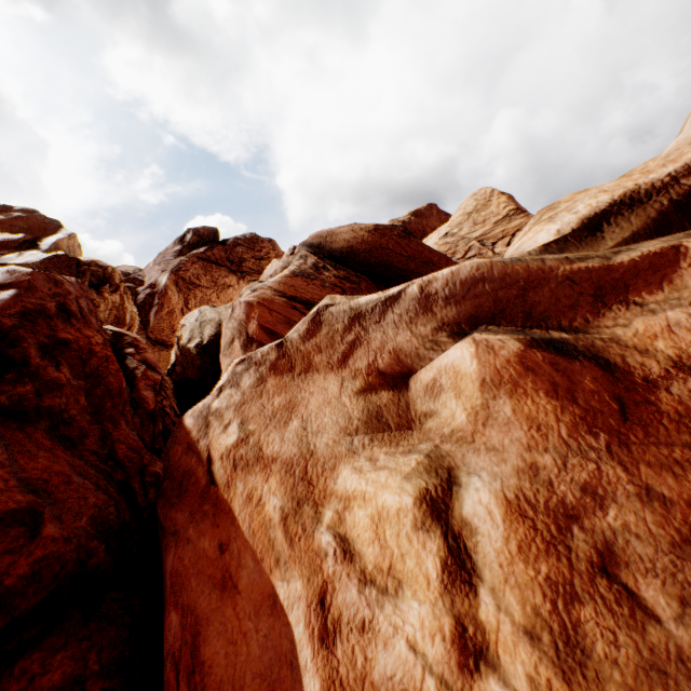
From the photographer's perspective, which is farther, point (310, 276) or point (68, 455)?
point (310, 276)

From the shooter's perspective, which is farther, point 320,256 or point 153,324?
point 153,324

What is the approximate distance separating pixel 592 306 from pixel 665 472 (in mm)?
1551

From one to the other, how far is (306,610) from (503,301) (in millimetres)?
3830

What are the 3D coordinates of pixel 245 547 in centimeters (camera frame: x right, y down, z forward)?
(-121, 244, 417)

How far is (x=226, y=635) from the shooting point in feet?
12.3

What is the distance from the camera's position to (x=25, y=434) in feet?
16.2

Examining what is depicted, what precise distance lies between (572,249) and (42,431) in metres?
7.89

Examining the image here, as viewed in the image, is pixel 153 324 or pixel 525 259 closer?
pixel 525 259

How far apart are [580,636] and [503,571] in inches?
22.1

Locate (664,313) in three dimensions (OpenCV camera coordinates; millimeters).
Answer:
(2779, -277, 3010)

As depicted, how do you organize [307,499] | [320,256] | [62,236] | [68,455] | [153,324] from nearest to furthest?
[307,499] → [68,455] → [320,256] → [62,236] → [153,324]

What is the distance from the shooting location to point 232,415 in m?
5.38

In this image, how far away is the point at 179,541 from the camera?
459cm

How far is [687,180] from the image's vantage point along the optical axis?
337 centimetres

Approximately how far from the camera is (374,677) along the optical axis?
2865 mm

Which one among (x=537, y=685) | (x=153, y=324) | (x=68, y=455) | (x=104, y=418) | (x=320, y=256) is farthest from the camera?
(x=153, y=324)

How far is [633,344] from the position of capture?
3133mm

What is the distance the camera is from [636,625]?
235cm

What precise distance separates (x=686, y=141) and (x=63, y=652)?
9159mm

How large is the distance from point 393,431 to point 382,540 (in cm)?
129

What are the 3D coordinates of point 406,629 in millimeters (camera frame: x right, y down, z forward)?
(514, 2396, 2910)

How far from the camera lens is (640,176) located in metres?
3.82
